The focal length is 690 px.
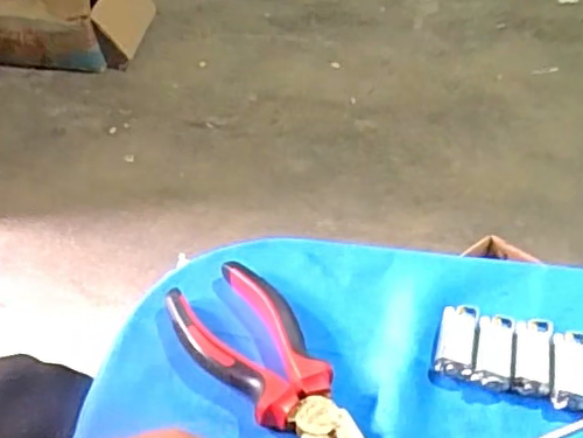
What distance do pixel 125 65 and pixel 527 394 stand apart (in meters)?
1.568

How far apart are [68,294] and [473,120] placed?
97.4cm

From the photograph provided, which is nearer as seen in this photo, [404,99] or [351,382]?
[351,382]

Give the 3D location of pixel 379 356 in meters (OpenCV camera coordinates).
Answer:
(0.049, 0.076, 0.380)

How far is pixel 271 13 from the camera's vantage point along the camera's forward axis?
79.61 inches

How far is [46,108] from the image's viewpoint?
1614 millimetres

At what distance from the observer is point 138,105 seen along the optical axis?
164.0 centimetres

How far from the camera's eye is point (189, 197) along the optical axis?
4.719 ft

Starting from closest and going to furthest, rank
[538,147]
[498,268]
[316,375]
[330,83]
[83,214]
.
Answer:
[316,375]
[498,268]
[83,214]
[538,147]
[330,83]

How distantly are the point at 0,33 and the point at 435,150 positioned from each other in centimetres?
106.3

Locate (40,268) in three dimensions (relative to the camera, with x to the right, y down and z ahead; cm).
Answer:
(-45.7, 8.9, 126.1)

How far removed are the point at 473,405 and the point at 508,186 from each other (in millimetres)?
1139

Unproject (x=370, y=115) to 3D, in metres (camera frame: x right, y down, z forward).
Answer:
(0.185, -0.244, 1.612)

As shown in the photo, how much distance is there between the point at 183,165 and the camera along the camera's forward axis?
58.07 inches

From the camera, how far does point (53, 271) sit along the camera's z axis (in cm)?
125.4

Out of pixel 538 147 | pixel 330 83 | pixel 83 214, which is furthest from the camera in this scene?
pixel 330 83

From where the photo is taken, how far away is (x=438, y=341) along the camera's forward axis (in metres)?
0.380

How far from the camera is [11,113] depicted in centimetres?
159.1

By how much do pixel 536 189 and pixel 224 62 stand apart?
2.760 feet

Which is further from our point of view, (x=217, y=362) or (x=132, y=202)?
(x=132, y=202)

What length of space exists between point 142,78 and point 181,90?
0.343 ft

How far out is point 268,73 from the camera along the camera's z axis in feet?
5.836

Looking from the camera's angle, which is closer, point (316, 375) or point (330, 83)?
point (316, 375)
